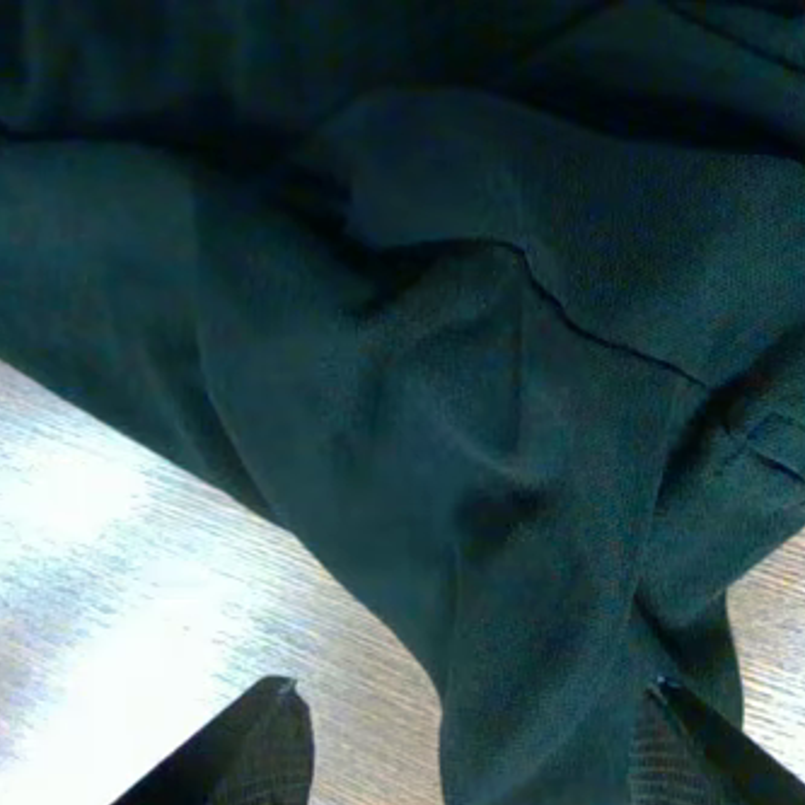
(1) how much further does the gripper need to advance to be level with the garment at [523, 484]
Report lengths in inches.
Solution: The garment at [523, 484] is 3.8in ahead.
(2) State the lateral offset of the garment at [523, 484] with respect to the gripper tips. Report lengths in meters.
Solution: Close to 0.013m to the right.
